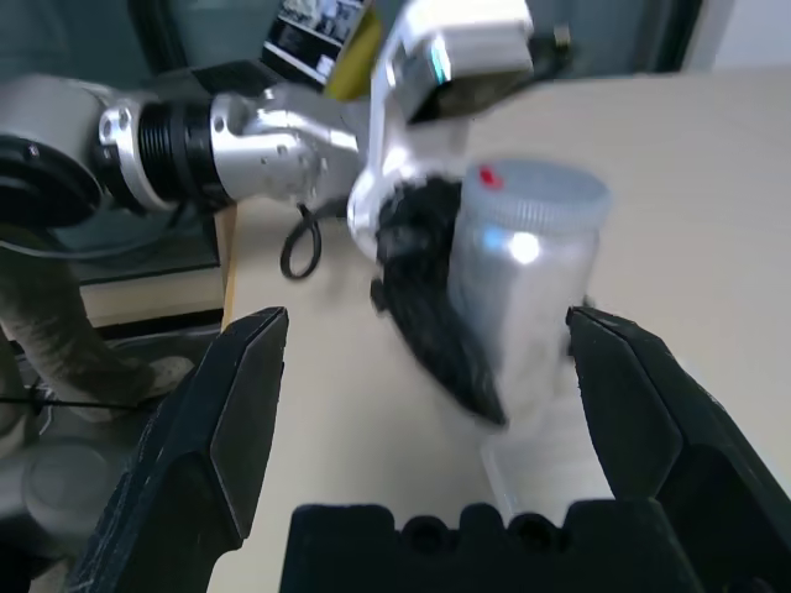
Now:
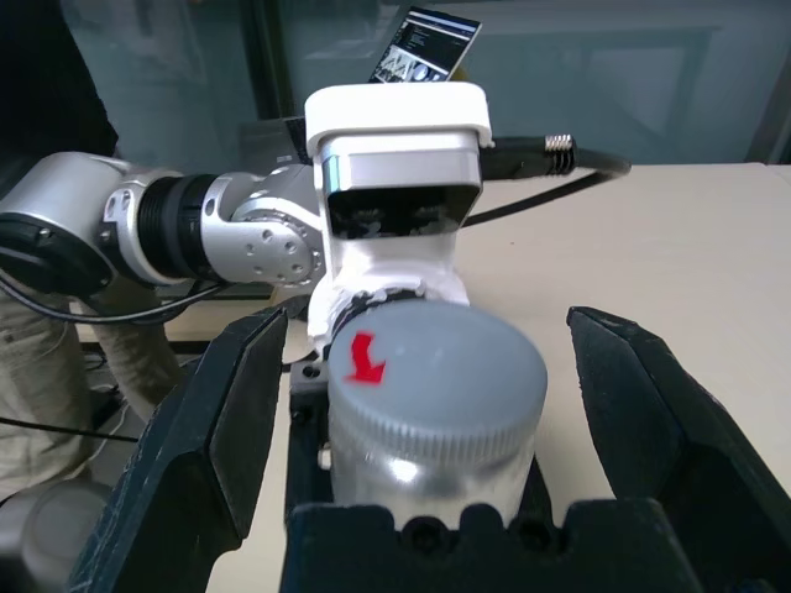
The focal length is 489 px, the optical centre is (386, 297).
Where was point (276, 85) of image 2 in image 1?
[165, 40]
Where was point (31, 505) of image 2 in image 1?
[22, 470]
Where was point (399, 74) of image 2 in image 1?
[307, 13]
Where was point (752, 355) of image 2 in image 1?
[652, 228]
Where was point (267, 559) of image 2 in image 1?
[308, 438]
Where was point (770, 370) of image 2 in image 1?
[667, 236]
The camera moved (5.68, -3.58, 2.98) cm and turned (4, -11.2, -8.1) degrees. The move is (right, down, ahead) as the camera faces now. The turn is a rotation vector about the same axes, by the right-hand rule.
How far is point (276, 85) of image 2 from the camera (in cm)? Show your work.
In image 1: (165, 40)
Lens distortion: small
With the camera's turn undone = (165, 40) rotated by (-4, 11.2, 8.1) degrees = (309, 76)
Shift in x = 309 - 276 = 33 px
Pixels from centre = 309 - 386 = -77 px
Depth = (focal length · move right - pixels from centre · move ahead) / shift = (489 · 5.68 - (-77) · 2.98) / 33 = (2777.52 - (-229.46)) / 33 = 3006.98 / 33 = 91.1 cm
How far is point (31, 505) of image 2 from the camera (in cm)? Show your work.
In image 1: (22, 470)
Lens distortion: small
With the camera's turn undone = (22, 470) rotated by (-4, 11.2, 8.1) degrees = (127, 444)
Shift in x = 127 - 31 = 96 px
Pixels from centre = 127 - 386 = -259 px
Depth = (focal length · move right - pixels from centre · move ahead) / shift = (489 · 5.68 - (-259) · 2.98) / 96 = (2777.52 - (-771.82)) / 96 = 3549.34 / 96 = 37.0 cm
